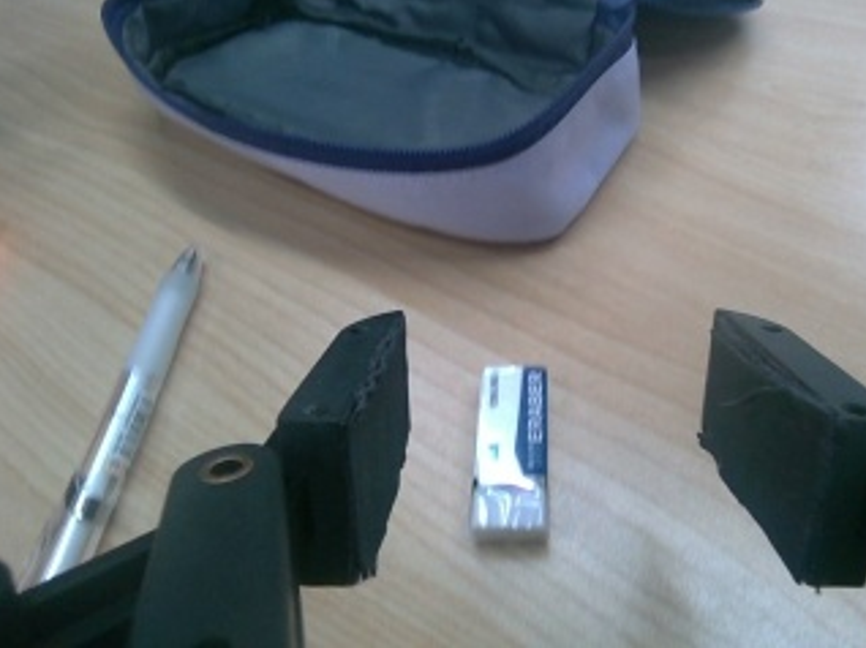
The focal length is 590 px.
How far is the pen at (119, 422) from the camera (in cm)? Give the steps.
Physical size ≈ 1.2 cm
Endpoints: (104, 415), (146, 434)
Size in pixels = √((146 − 104)² + (434 − 415)²) = 46 px
Distance = focal length × physical size / size in pixels = 590 × 1.2 / 46 = 15.4 cm
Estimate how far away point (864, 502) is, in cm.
7.1
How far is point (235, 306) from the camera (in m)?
0.195
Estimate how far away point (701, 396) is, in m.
0.160
